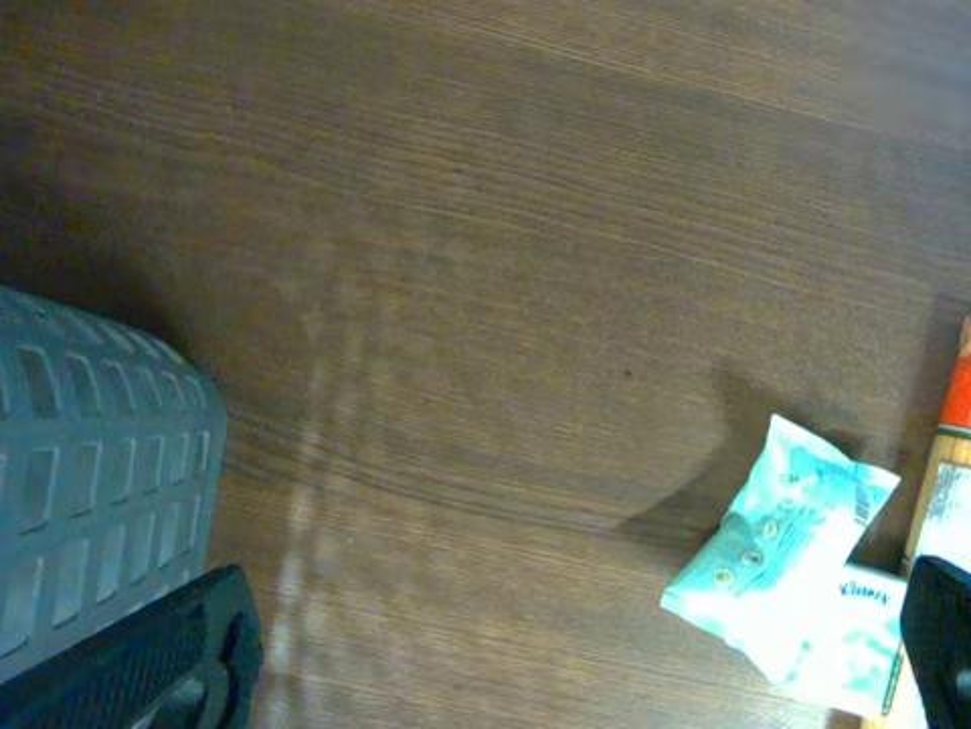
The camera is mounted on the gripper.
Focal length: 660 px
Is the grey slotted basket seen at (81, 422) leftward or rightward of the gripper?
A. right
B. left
B.
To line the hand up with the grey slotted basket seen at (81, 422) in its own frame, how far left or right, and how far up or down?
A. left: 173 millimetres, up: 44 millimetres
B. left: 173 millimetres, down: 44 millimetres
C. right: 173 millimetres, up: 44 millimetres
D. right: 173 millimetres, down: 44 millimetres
B.
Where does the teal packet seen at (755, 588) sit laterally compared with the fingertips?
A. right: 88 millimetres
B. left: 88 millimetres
A.
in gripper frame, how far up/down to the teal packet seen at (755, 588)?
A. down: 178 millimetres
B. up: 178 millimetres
A.
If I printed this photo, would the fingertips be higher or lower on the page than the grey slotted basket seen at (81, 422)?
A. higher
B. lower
B.
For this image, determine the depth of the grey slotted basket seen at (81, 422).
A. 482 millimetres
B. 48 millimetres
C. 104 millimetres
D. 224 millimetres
D.
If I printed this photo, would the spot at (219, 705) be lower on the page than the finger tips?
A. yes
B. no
A.
